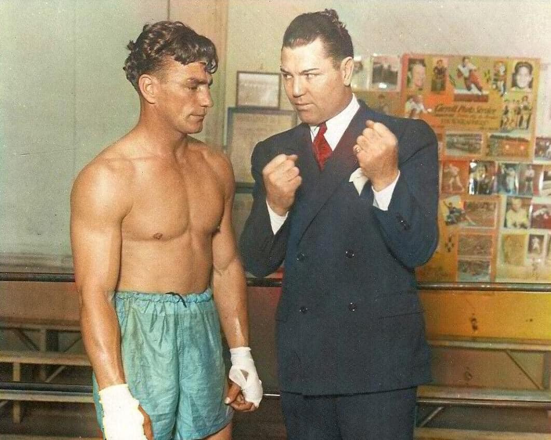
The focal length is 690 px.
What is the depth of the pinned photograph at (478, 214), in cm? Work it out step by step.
Opposite edges: (463, 211), (498, 211)
Actual span: about 10.7 cm
Span in pixels = 498 - 463 = 35 px
Depth = focal length * actual span / span in pixels = 690 * 10.7 / 35 = 210.9 cm
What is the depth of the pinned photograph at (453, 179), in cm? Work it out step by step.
Opposite edges: (454, 159), (454, 194)
Actual span: about 10.0 cm
Span in pixels = 194 - 159 = 35 px
Depth = focal length * actual span / span in pixels = 690 * 10.0 / 35 = 197.1 cm
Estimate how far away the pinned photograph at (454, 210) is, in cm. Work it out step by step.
Opposite edges: (452, 195), (452, 225)
Actual span: about 9.0 cm
Span in pixels = 225 - 195 = 30 px
Depth = focal length * actual span / span in pixels = 690 * 9.0 / 30 = 207.0 cm
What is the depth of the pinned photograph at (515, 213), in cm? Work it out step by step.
Opposite edges: (517, 197), (517, 229)
Actual span: about 9.5 cm
Span in pixels = 229 - 197 = 32 px
Depth = focal length * actual span / span in pixels = 690 * 9.5 / 32 = 204.8 cm
